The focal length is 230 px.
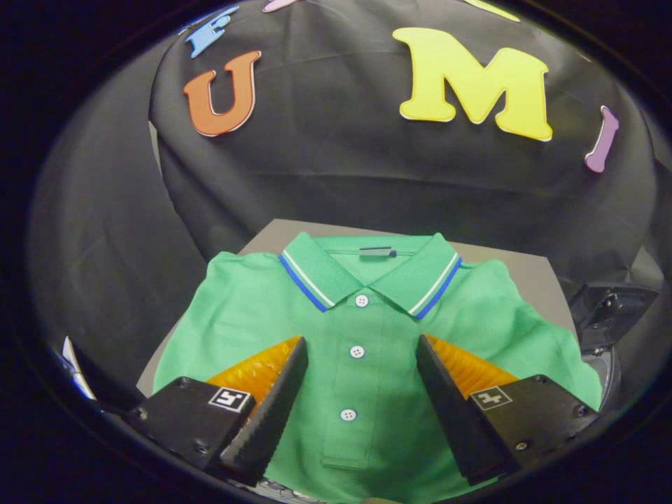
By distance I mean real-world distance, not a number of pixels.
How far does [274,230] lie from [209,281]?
11.2cm

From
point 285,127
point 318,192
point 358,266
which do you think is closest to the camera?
point 358,266

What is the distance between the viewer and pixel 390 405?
0.316ft

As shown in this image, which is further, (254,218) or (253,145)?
(254,218)

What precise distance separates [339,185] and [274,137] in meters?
0.234

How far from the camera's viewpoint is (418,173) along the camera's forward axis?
47.7 cm

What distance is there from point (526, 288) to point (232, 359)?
265mm

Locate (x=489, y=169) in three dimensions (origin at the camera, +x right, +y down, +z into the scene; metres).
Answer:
(0.357, -0.232, 0.409)

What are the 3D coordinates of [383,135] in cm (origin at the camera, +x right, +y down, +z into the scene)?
(9.6, -29.8, 42.9)

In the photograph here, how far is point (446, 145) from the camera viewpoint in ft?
1.317

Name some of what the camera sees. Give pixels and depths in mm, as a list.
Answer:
- green polo shirt (372,328): 142 mm

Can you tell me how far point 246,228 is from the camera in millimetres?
784

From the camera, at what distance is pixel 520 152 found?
34.4 cm

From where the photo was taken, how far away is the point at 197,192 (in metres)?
0.722

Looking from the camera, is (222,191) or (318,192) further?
(222,191)

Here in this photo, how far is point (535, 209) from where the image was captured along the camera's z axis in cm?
44.0

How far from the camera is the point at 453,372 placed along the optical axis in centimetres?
8.6

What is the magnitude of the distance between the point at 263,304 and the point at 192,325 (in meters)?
0.067
